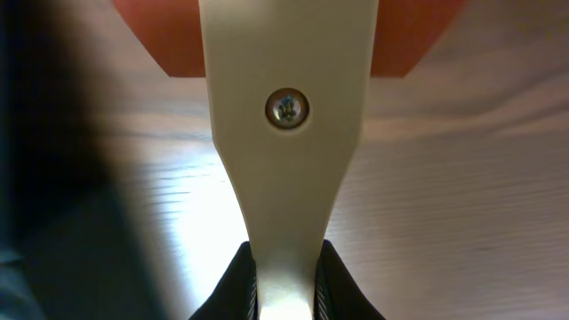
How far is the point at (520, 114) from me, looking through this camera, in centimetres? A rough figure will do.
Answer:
18cm
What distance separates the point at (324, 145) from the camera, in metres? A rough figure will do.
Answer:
0.07m
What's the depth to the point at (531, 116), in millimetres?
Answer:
180mm
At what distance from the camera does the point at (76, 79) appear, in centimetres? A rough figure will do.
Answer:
16cm
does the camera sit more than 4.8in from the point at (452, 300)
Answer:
Yes
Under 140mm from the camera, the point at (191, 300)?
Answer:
No
